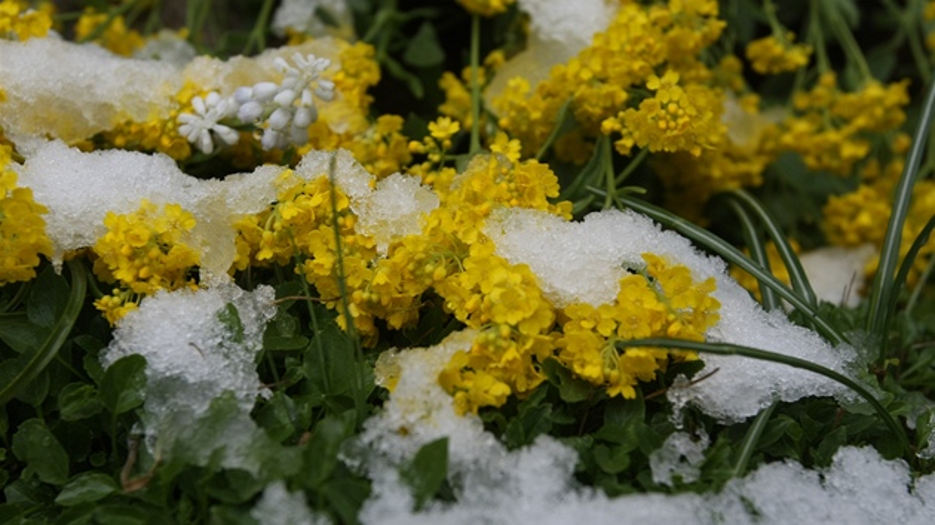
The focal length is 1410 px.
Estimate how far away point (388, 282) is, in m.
0.35
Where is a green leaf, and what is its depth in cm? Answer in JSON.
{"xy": [426, 470], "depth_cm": 30.8}
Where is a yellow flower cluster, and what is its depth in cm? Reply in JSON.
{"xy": [635, 321], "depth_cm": 33.6}
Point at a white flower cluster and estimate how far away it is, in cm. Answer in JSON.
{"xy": [263, 107], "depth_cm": 39.7}
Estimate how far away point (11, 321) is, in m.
0.36
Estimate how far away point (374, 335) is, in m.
0.37
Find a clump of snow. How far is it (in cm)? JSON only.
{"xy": [741, 316], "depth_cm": 36.4}
